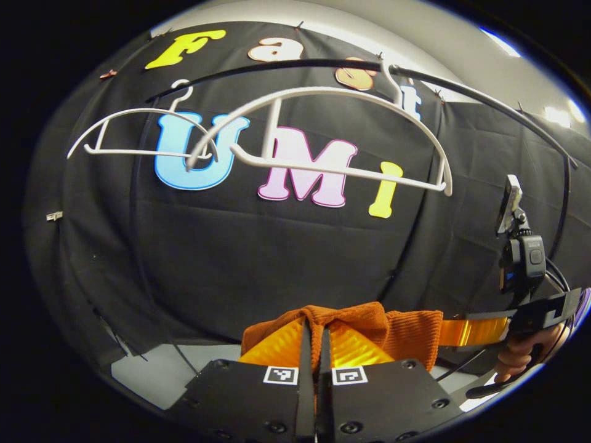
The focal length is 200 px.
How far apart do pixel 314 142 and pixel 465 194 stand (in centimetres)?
87.9

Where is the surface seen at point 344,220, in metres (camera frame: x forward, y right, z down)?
(0.810, 0.206, -0.005)

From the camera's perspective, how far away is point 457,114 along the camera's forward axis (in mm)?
758

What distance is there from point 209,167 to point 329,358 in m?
0.645

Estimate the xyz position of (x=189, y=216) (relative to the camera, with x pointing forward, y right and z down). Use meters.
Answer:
(0.600, -0.362, -0.019)

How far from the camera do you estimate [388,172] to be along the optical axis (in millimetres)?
818

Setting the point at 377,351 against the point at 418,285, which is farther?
the point at 418,285

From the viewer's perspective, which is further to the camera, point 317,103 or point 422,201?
point 422,201

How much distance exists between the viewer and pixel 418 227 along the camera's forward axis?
975 millimetres

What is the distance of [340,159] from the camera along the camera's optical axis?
71.3 centimetres

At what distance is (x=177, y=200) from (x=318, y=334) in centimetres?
64.2

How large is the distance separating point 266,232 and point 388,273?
2.677 feet

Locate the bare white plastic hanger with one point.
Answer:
(316,132)

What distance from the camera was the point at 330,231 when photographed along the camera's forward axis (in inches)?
31.69

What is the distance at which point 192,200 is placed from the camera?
1.931 feet

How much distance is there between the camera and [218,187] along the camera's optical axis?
1.990ft

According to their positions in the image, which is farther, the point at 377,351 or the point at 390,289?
the point at 390,289

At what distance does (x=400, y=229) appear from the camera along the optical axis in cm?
96.9
